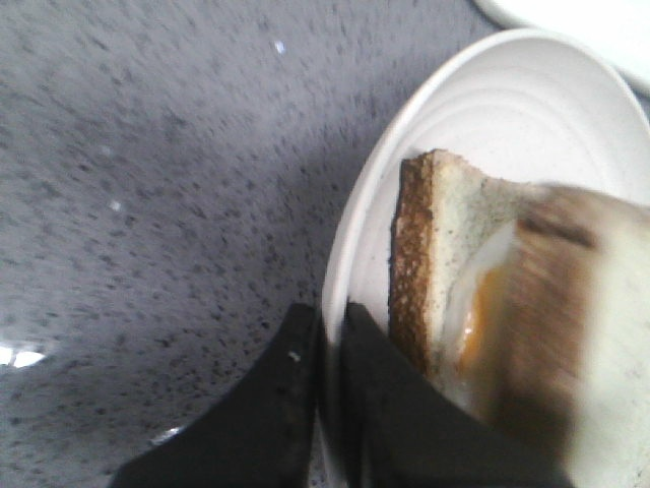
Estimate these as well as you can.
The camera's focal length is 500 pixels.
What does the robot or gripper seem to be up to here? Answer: It seems to be handling a white dish with a sandwich on it.
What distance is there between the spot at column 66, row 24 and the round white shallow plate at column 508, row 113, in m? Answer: 0.150m
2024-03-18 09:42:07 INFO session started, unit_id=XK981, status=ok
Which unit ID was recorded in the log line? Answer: XK981
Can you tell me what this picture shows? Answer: A close-up view from above of sliced bread with a white and orange filling on a white dish, with a dark gripper at the bottom edge, a speckled dark counter, and part of another white item in the top right corner.
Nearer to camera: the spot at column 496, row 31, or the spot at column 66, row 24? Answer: the spot at column 66, row 24
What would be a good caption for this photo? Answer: A sandwich on a white dish, seen from a gripper above a speckled dark countertop.
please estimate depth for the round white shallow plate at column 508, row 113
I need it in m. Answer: 0.178m
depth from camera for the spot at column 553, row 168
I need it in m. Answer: 0.198m
